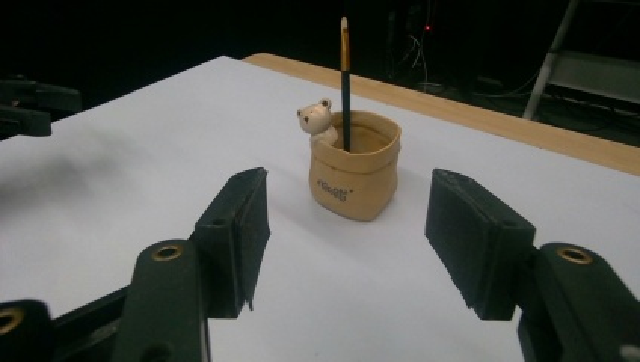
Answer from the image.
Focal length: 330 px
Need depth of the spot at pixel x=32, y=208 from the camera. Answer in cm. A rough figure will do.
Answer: 36 centimeters
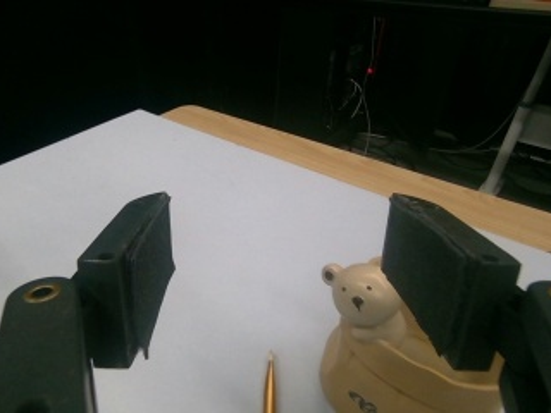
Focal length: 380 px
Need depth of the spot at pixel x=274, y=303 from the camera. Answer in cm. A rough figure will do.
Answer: 27 centimeters
